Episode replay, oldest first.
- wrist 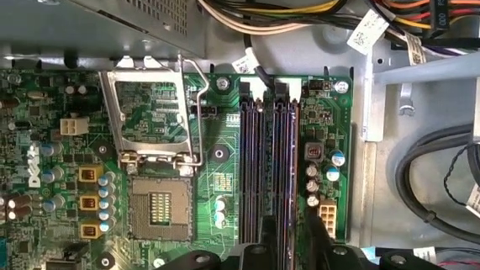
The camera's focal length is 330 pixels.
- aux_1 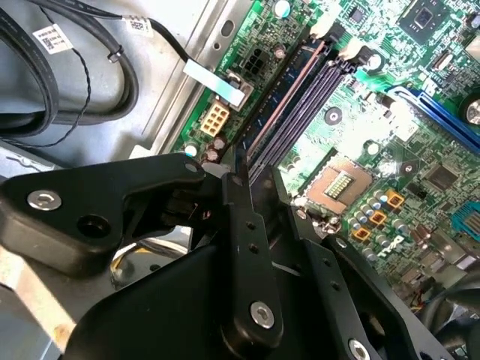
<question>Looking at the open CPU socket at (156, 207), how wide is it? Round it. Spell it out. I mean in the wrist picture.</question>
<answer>Four centimetres</answer>
